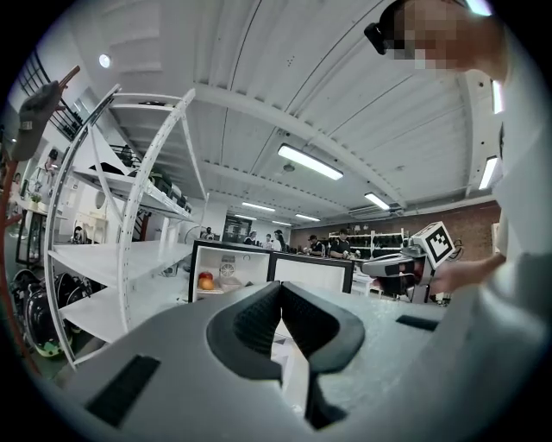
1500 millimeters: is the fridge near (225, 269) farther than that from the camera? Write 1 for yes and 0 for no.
0
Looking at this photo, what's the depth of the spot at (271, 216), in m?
The depth of the spot at (271, 216) is 5.02 meters.
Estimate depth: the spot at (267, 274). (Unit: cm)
The distance between the lens and the spot at (267, 274) is 67 centimeters.
